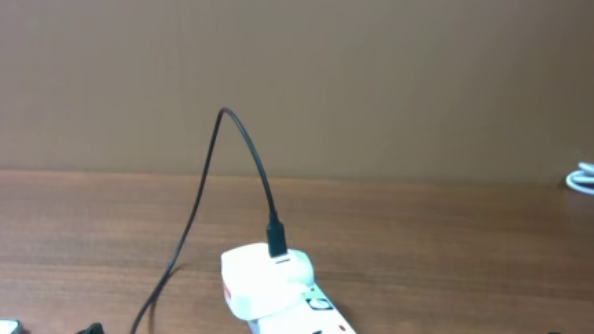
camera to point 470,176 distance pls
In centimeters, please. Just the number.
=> 61.9
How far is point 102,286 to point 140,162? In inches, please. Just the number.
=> 11.1
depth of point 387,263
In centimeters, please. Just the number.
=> 44.1
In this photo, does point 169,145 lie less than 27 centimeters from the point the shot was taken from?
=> No.
